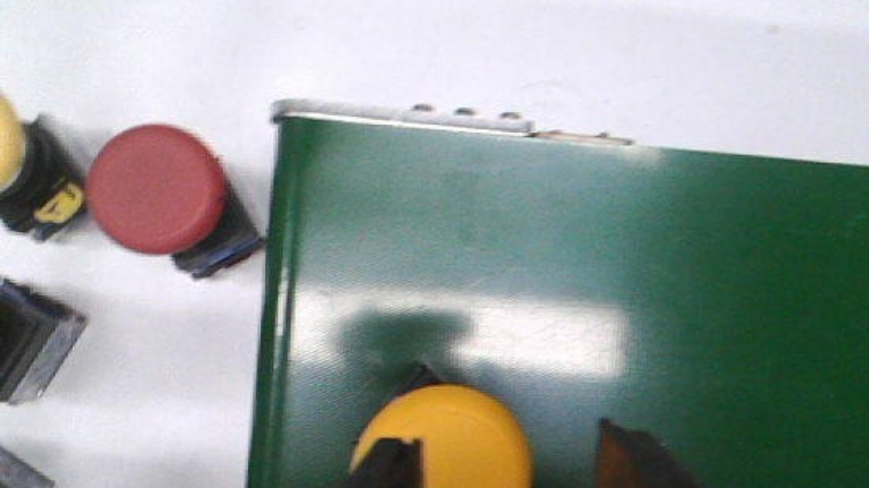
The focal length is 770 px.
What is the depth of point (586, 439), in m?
0.242
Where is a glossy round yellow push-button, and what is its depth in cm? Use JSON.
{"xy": [476, 450], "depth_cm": 17.1}
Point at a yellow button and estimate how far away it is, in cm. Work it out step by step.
Location: (11, 131)
Edges: (12, 108), (12, 182)
Size in pixels = 182 - 108 = 74 px
Physical size ≈ 2.1 cm
Depth = focal length × physical size / size in pixels = 770 × 2.1 / 74 = 21.9 cm
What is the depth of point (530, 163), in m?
0.242
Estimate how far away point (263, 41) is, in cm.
30.0
